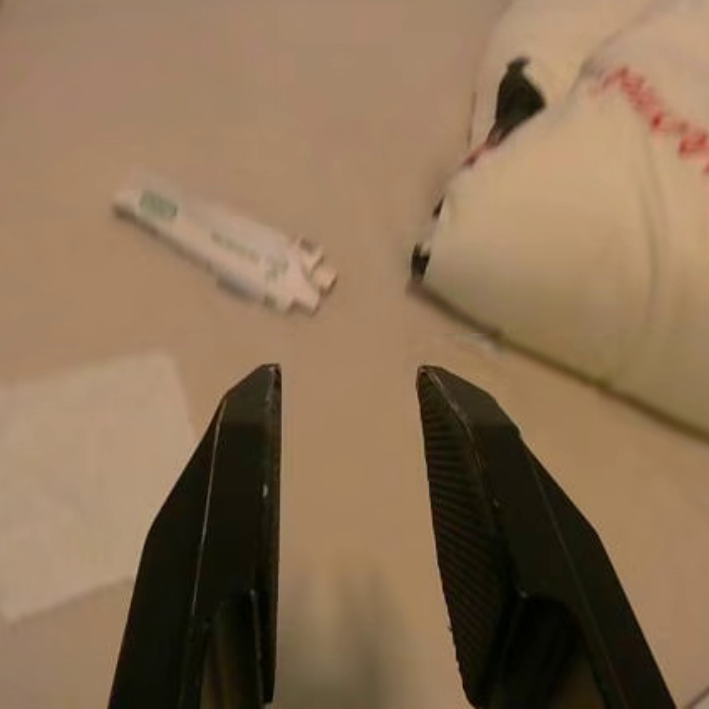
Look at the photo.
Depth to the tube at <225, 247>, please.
0.410 m
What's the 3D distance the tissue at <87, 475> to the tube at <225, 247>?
0.156 m
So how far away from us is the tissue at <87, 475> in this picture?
0.316 m
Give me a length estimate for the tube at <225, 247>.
0.145 m
